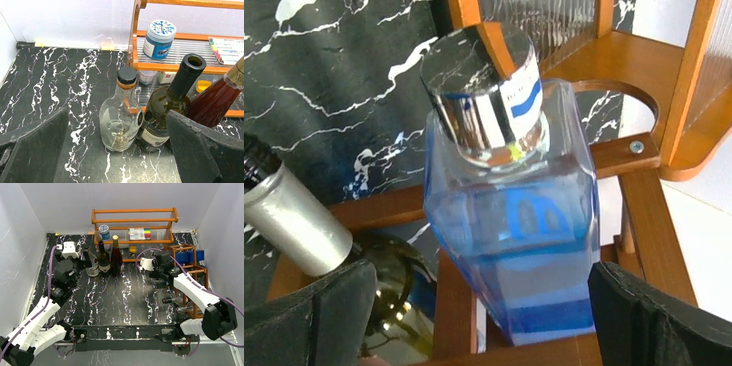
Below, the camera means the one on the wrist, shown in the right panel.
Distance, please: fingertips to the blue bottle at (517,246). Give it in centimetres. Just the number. 1.6
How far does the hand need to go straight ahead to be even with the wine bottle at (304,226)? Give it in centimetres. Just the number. 2.3
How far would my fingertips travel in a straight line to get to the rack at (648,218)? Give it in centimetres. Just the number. 10.0
